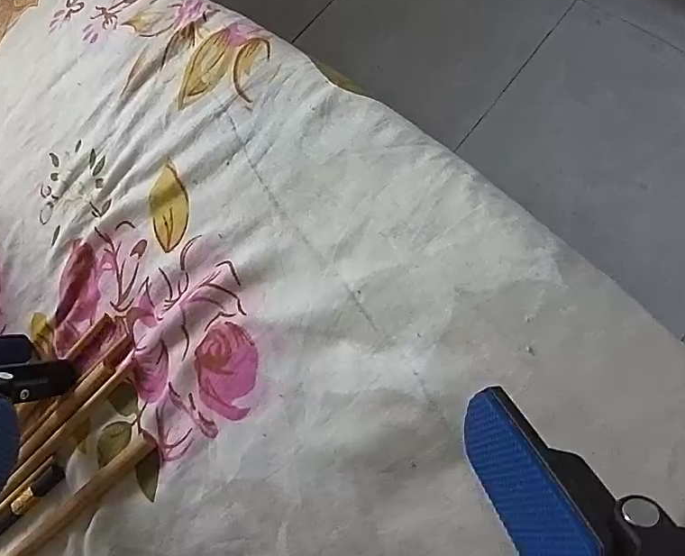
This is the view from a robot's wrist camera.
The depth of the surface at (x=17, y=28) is 0.418 m.
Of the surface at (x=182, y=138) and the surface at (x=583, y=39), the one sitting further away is the surface at (x=583, y=39).
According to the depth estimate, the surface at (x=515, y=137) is 0.547 m from the camera.
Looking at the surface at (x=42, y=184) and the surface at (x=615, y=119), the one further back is the surface at (x=615, y=119).
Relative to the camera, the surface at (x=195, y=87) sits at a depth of 0.278 m.
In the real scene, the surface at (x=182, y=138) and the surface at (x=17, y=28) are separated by 0.311 m, point to point.
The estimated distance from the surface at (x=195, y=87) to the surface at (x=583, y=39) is 0.474 m.
